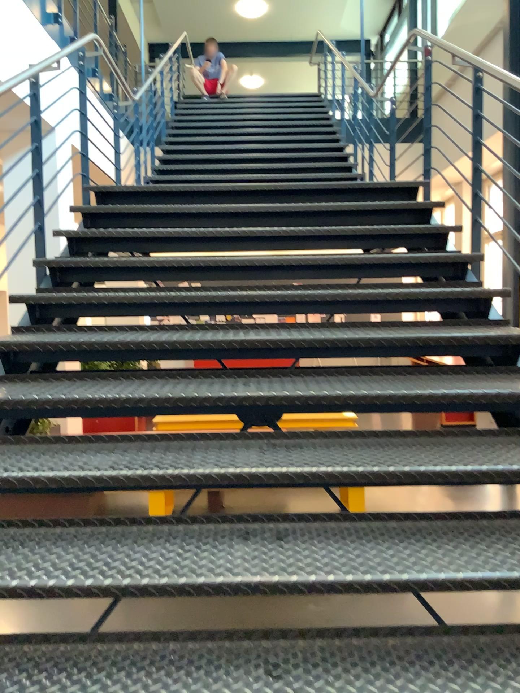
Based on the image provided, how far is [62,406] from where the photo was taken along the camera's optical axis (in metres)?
1.99

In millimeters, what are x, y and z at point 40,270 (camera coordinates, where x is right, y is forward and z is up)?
(-1000, 2646, 313)

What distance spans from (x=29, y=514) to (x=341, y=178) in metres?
2.80

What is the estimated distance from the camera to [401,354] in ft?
7.29

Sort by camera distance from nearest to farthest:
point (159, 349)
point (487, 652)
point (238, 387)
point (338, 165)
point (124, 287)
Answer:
point (487, 652), point (238, 387), point (159, 349), point (124, 287), point (338, 165)

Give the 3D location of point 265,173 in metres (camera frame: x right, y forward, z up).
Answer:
(0.04, 3.96, 1.14)

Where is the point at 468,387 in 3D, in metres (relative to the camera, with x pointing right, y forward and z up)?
(0.69, 1.90, -0.16)

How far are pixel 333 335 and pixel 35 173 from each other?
69.4 inches

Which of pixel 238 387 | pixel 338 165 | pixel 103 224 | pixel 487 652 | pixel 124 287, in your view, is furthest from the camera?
pixel 338 165

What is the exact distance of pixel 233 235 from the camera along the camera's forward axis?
127 inches

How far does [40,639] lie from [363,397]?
1.16 meters

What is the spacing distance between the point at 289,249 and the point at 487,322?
1119mm

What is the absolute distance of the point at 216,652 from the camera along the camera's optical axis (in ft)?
4.48

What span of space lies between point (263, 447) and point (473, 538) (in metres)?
0.66

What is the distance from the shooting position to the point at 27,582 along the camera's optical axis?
1368 millimetres

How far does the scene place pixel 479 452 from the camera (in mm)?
1739

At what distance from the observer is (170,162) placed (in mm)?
4012

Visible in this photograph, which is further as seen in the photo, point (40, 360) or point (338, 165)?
point (338, 165)

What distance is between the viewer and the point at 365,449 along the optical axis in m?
1.77

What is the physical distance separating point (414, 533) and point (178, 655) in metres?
0.66

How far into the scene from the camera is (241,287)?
2623 mm

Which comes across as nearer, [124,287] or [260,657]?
[260,657]

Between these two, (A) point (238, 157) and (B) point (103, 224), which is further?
(A) point (238, 157)
